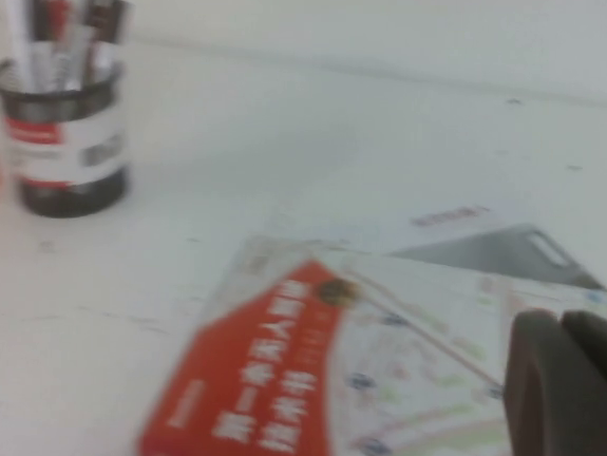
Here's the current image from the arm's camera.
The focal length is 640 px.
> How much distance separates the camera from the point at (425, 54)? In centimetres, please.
75.4 cm
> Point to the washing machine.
no washing machine visible
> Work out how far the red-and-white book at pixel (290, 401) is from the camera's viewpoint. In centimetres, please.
32.7 cm
